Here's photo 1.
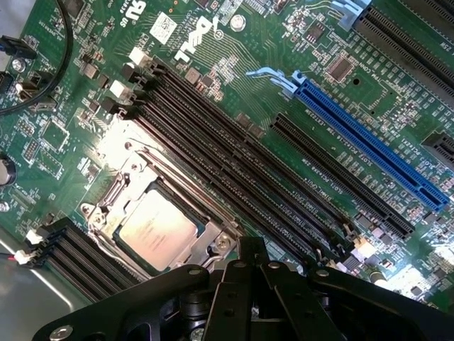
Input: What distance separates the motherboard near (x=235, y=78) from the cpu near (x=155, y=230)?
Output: Roughly 101 millimetres
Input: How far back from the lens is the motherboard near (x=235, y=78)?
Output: Roughly 149 millimetres
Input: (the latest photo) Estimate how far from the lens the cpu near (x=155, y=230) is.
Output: Roughly 170 millimetres
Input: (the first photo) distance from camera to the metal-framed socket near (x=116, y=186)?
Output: Roughly 173 millimetres
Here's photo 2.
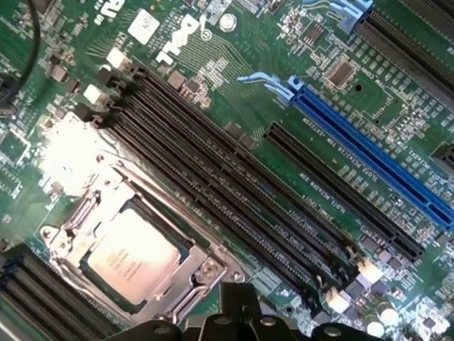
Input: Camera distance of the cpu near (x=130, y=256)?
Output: Roughly 191 millimetres
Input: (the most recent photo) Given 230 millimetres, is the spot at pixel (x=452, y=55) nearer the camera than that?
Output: Yes
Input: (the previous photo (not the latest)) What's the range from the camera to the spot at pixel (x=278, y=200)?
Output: Roughly 154 millimetres
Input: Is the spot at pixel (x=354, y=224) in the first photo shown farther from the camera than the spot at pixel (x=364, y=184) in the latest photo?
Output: No
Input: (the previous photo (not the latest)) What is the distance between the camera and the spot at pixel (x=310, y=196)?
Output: Roughly 150 millimetres
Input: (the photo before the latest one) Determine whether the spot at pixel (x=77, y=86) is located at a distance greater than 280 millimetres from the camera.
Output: No
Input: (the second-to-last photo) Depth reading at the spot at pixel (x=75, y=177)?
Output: Roughly 184 millimetres
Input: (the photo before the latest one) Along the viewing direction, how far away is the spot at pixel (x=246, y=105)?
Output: Roughly 151 millimetres
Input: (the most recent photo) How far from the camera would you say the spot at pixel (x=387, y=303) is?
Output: Roughly 180 millimetres
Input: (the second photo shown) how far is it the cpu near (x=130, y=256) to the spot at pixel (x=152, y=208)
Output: Roughly 29 millimetres
